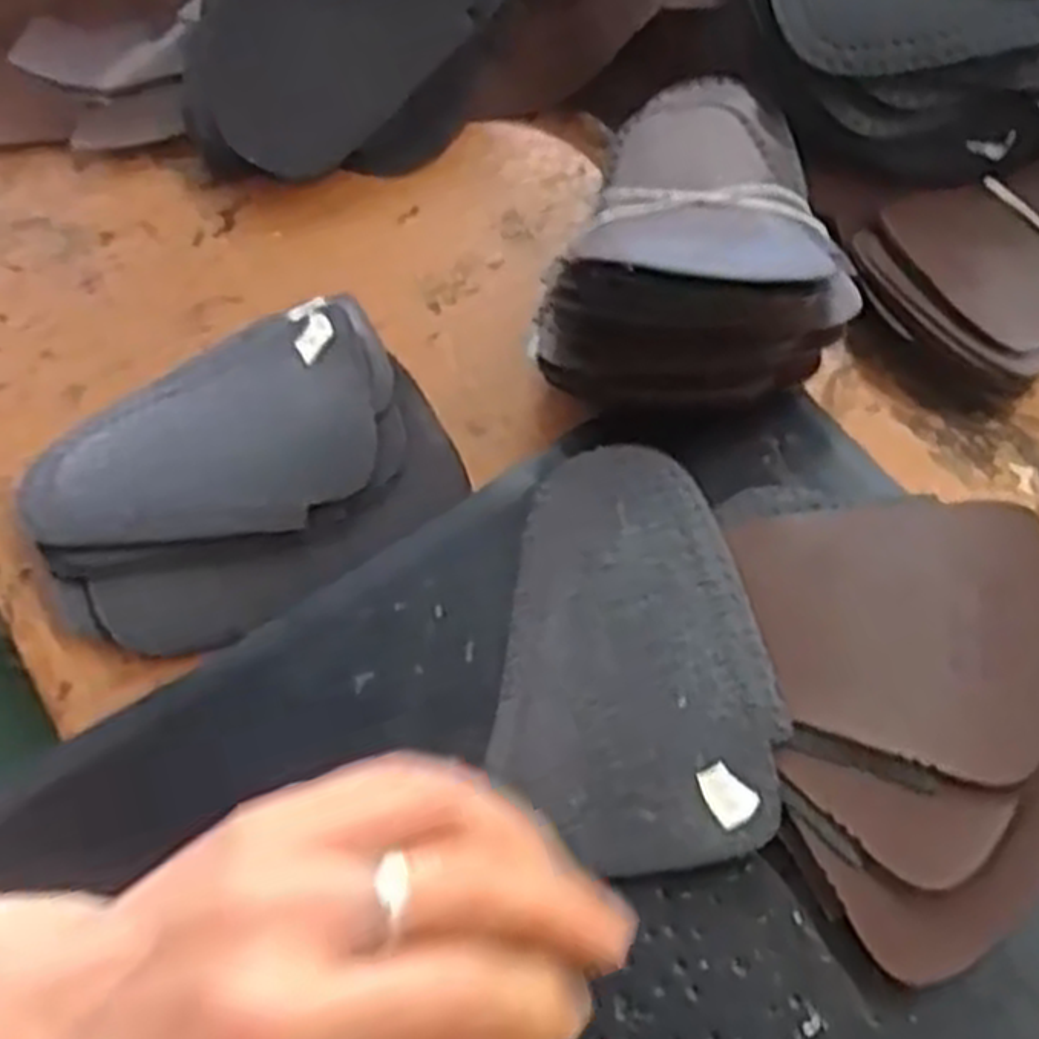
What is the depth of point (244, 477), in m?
0.426
